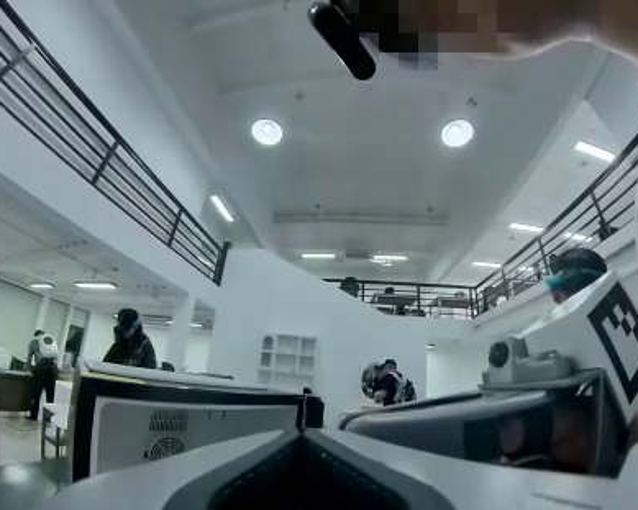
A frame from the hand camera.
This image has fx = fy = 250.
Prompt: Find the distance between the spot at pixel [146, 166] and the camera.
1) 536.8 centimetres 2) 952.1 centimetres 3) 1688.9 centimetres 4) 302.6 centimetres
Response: 4) 302.6 centimetres

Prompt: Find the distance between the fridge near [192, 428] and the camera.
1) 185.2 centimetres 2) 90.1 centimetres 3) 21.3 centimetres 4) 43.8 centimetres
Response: 4) 43.8 centimetres

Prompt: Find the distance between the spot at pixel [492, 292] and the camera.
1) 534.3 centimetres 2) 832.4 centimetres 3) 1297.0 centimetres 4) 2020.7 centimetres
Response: 1) 534.3 centimetres

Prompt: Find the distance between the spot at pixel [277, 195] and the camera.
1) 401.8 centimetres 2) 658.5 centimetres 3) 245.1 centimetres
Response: 2) 658.5 centimetres

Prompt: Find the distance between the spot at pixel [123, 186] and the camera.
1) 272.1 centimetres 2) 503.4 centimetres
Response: 1) 272.1 centimetres

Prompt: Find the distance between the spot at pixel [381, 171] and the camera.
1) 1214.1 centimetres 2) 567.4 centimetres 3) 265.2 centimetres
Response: 2) 567.4 centimetres

